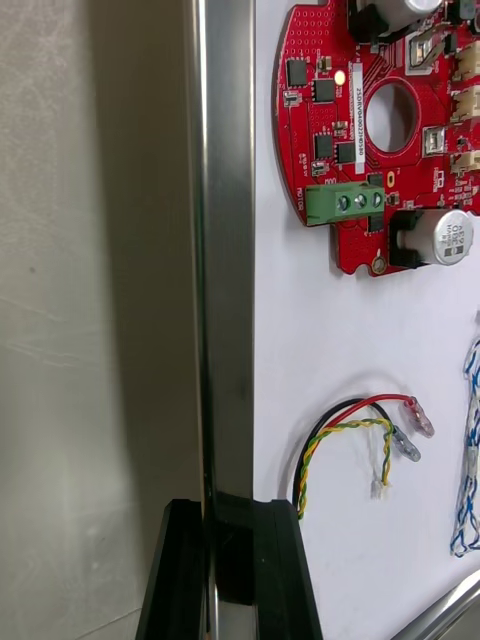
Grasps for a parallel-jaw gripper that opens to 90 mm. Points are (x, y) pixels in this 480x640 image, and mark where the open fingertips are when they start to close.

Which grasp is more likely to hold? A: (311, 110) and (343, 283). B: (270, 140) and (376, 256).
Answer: A

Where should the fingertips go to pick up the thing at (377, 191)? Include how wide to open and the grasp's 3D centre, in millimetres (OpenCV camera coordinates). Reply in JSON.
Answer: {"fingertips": [[338, 274], [345, 122]], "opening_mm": 44, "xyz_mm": [33, -35, 119]}

